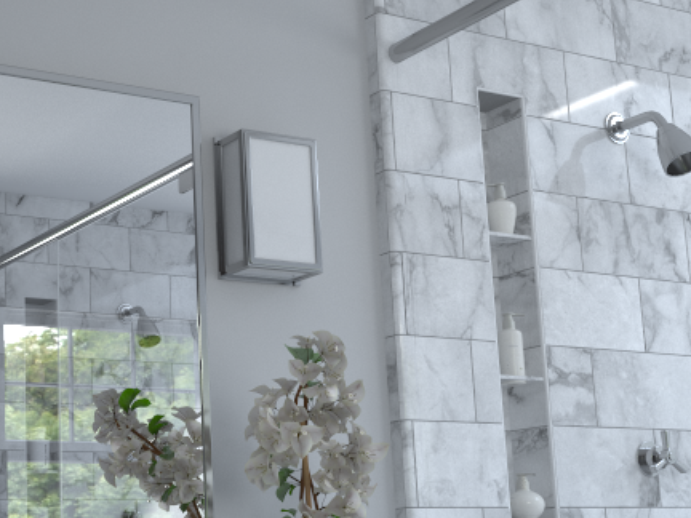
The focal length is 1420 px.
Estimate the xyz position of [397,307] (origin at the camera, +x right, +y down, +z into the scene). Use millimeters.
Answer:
(96, 93, 2724)

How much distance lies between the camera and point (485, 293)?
6096 millimetres

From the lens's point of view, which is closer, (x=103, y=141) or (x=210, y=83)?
(x=103, y=141)

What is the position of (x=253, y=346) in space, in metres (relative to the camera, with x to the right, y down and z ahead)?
(-0.17, 0.16, 2.56)

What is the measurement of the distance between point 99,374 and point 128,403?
0.23 ft

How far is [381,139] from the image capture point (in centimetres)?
280

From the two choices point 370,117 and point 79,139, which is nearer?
point 79,139

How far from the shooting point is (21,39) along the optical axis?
2402mm

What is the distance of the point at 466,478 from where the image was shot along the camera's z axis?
5.63 m

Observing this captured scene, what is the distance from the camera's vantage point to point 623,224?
6065 mm

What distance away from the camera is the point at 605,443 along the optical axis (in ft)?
18.0

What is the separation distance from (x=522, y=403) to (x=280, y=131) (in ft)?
10.9

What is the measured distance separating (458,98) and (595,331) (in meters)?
1.47

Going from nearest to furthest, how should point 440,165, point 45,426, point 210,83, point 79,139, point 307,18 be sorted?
1. point 45,426
2. point 79,139
3. point 210,83
4. point 307,18
5. point 440,165

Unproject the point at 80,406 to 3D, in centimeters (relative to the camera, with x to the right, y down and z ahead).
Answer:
(-43, 24, 229)

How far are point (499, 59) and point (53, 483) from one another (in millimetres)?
4833

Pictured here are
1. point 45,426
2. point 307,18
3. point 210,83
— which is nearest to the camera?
point 45,426

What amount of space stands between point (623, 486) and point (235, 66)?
3.19 metres

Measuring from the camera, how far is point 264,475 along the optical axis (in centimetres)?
226

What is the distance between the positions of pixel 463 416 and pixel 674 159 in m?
1.35

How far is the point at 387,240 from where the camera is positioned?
2.76 m

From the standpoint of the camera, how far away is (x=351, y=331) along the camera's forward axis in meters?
2.69

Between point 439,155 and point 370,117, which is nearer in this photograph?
point 370,117
